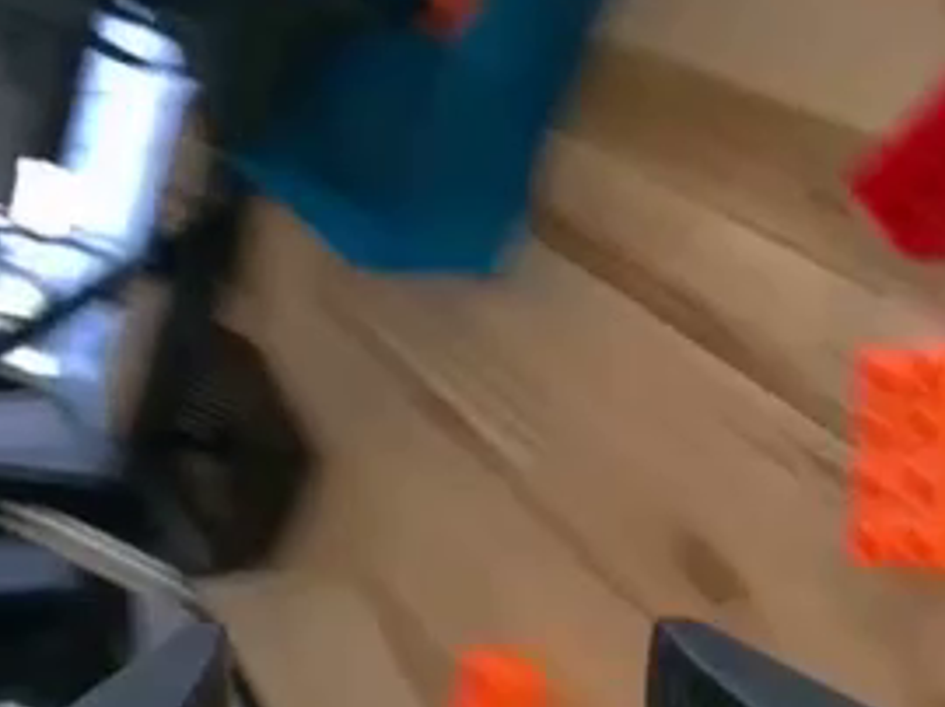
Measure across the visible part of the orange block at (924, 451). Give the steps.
Physical size ≈ 6.1 cm
Opposite edges: (924, 348), (924, 568)
Size in the image = 568 - 348 = 220 px
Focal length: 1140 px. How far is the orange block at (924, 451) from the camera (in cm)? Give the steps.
Depth = focal length × physical size / size in the image = 1140 × 6.1 / 220 = 31.6 cm
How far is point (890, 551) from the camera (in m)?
0.319
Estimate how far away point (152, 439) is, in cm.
76.4
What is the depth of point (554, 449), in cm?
47.4
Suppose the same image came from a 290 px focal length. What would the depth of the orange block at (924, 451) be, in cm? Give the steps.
Depth = focal length × physical size / size in the image = 290 × 6.1 / 220 = 8.0 cm
